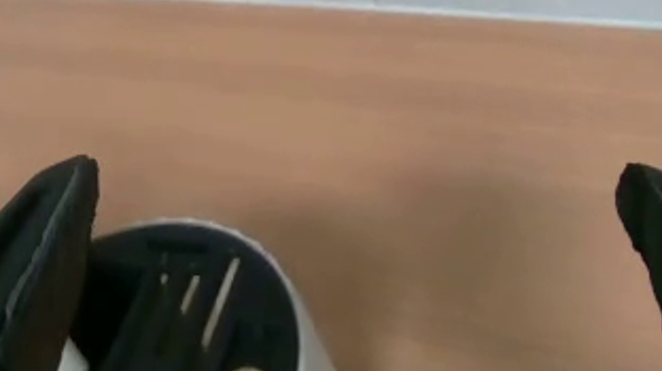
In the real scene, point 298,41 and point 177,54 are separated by 14.4 cm, point to point.
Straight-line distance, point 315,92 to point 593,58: 26.2 cm.
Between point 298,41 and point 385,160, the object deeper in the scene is point 298,41.
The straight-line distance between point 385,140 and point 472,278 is 17.5 cm.
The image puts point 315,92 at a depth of 70.2 cm.
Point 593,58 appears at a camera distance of 64.1 cm.
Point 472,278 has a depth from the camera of 52.8 cm.
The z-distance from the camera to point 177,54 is 78.7 cm.
